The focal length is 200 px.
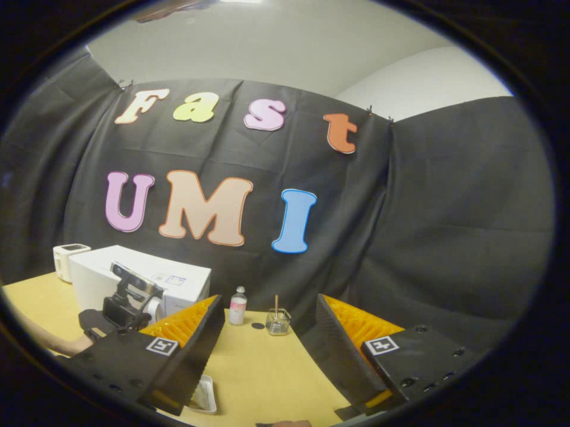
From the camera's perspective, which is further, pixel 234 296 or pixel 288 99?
pixel 288 99

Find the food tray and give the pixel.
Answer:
(204,396)

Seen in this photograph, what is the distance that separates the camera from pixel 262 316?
0.752 meters

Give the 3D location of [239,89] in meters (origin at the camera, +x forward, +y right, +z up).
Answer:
(0.810, -0.231, 0.770)

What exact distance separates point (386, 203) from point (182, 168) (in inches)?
38.78

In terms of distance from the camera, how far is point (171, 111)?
0.714m

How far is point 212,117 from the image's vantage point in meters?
0.765

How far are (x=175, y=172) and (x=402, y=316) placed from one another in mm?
1190

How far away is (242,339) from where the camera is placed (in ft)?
1.760

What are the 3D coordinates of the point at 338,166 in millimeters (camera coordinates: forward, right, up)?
(896, 268, 265)

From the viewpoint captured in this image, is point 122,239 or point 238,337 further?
point 122,239

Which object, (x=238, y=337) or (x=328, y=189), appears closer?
(x=238, y=337)

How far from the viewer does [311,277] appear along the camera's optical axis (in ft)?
2.735

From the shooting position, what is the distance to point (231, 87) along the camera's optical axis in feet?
2.606

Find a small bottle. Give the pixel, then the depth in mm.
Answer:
(237, 306), 636 mm

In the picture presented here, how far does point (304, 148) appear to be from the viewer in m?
0.850

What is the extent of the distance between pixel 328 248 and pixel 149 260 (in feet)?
2.455

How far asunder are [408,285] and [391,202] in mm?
457

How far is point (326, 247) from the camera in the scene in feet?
2.801

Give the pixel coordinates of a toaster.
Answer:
(63,261)

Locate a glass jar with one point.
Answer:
(277,322)
